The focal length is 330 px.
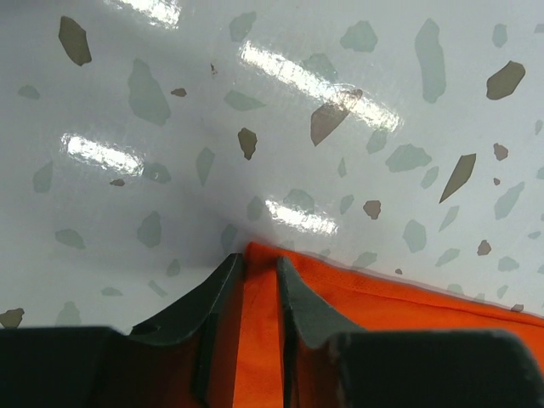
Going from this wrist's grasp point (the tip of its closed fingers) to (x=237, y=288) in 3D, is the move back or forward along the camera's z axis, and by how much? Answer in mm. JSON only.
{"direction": "back", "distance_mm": 36}

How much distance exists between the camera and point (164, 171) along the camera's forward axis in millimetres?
128

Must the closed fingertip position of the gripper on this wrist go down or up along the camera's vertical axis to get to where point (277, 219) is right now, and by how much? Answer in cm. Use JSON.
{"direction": "up", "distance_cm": 1.9}

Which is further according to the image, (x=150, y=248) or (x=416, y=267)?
(x=416, y=267)

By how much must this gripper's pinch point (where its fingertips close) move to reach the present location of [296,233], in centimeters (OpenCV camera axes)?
(1.7, -1.2, 0.4)

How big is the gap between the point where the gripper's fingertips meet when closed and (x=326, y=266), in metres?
0.036

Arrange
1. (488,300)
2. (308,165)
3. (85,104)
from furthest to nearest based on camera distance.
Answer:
(488,300), (308,165), (85,104)

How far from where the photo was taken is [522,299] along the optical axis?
209mm

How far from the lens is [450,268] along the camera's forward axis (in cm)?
18.3

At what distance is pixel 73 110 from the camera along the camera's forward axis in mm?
113

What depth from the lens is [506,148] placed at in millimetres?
158

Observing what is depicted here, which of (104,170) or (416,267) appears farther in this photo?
(416,267)

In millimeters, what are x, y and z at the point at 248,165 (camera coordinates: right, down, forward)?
(-12, -17, 134)

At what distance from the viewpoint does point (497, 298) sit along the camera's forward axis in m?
0.203

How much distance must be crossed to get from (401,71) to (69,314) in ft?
0.576

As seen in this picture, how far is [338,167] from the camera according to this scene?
14.4 cm

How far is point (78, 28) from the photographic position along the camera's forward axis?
0.104 metres

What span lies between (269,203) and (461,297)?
13.6 centimetres

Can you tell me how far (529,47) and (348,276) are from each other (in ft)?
0.418

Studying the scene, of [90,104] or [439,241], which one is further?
[439,241]

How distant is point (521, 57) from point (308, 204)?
0.110m

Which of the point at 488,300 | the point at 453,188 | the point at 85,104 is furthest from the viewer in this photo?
the point at 488,300

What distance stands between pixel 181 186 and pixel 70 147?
0.135 ft

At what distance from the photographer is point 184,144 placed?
0.126 meters

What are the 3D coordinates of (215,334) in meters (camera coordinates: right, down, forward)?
(-0.013, 0.027, 0.071)

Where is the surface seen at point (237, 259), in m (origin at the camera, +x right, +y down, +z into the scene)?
(-0.016, 0.022, 0.135)

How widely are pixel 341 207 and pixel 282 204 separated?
0.028 meters
